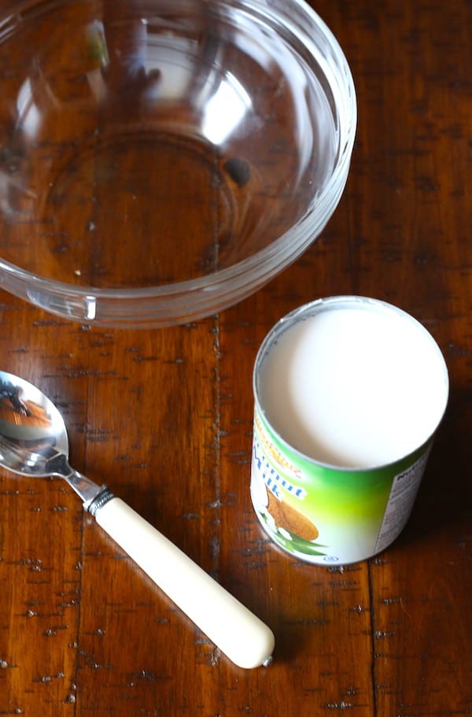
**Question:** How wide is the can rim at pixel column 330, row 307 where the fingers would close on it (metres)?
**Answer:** 0.077

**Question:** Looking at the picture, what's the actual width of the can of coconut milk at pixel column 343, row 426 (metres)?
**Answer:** 0.071

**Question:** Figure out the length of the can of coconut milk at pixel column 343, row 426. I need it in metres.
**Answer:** 0.107

